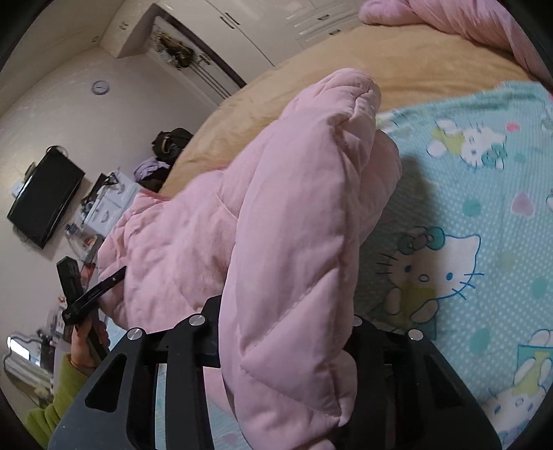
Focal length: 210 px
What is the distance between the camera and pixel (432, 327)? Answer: 11.5 centimetres
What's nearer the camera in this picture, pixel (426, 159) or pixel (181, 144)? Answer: Pixel (426, 159)
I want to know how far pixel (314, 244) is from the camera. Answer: 6.4 centimetres
